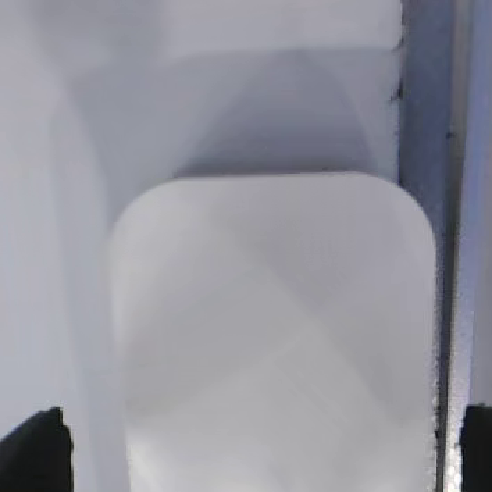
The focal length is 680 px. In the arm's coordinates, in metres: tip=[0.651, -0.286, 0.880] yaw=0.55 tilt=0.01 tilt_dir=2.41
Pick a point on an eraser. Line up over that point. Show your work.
Eraser: pixel (268, 277)
Going straight down, the gripper lands at: (261, 377)
Gap right in the image ≈ 0.002 m
Gap up in the image ≈ 0.024 m
Image right, in the arm's axes = (cos(yaw), sin(yaw)) = (cos(0.55), sin(0.55)) = (0.853, 0.523)
Image up, in the arm's axes = (-sin(yaw), cos(yaw)) = (-0.523, 0.853)
Move = gap right × image right + gap up × image up = 0.002 × (0.853, 0.523) + 0.024 × (-0.523, 0.853) = (-0.011, 0.022) m
New position = tip + move = (0.651, -0.286) + (-0.011, 0.022) = (0.640, -0.264) m
Distance to move = √((-0.011)² + 0.022²) = 0.025 m
Lined up already (within 0.02 m)? 0.025 ≥ 0.02, so no
